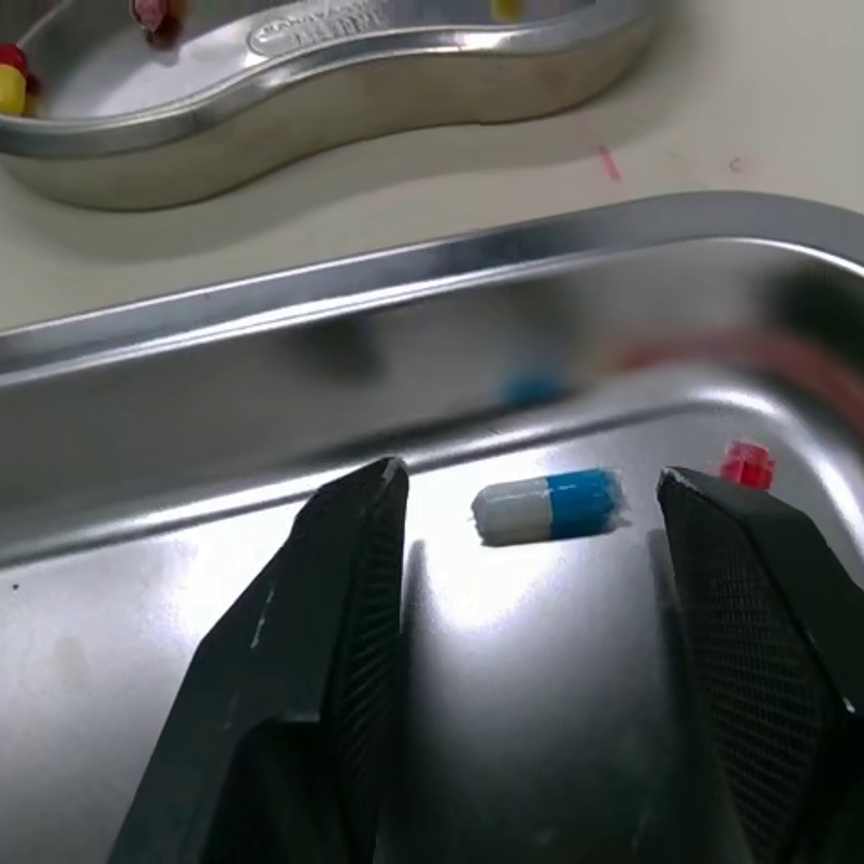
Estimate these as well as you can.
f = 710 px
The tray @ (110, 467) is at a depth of 4.3 in.
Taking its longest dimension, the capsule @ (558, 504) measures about 0.9 in.
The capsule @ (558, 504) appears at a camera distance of 4.3 in.
